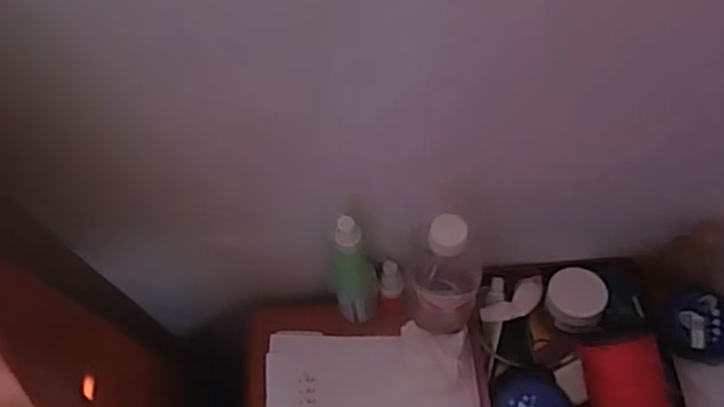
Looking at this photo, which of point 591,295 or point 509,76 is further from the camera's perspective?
point 509,76

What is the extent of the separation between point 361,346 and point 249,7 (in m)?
0.377

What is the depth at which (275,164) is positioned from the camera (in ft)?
2.355

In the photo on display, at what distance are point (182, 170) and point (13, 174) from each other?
0.167m

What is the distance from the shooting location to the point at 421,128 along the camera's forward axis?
751 mm

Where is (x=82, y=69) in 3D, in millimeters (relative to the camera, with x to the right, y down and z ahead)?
(-250, -120, 583)

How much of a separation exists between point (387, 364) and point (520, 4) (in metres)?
0.418

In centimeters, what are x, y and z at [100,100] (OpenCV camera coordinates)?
(-24.1, -9.5, 59.9)

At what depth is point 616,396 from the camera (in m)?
0.574

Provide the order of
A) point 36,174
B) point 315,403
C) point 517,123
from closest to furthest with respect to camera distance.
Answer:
point 36,174, point 315,403, point 517,123

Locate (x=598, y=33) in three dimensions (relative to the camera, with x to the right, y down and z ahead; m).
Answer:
(0.251, -0.180, 0.690)

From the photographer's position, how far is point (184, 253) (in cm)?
67.3

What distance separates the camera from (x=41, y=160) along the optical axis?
1.807 ft

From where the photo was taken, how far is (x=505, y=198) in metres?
0.743

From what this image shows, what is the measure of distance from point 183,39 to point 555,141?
0.412 meters

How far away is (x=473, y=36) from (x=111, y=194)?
42.7cm

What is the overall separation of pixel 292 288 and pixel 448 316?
0.184 m

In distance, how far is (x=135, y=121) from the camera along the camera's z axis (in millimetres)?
629

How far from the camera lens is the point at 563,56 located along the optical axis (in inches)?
28.08

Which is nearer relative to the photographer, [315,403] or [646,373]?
[646,373]

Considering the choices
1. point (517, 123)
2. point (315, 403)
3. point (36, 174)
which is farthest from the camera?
point (517, 123)

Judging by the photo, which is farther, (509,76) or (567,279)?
(509,76)

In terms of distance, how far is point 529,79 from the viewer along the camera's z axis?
0.731 m
